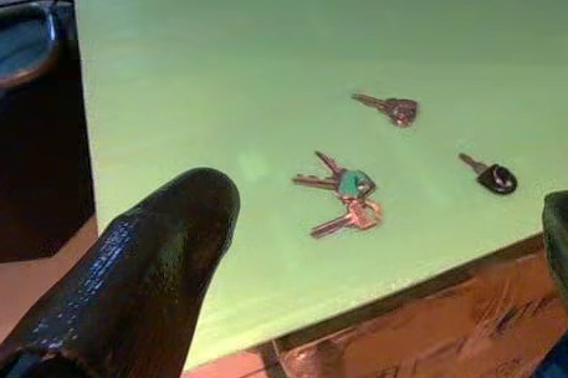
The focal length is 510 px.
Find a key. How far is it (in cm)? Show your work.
Location: (499, 178)
Edges: (463, 162), (516, 188)
Apparent size = sqrt((516 - 463)^2 + (188 - 162)^2) = 59 px
Real size ≈ 3.8 cm
Distance from the camera = focal length * real size / apparent size = 510 * 3.8 / 59 = 32.8 cm
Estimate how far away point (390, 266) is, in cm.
29.9
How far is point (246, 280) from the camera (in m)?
0.295
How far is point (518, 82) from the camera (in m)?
0.401
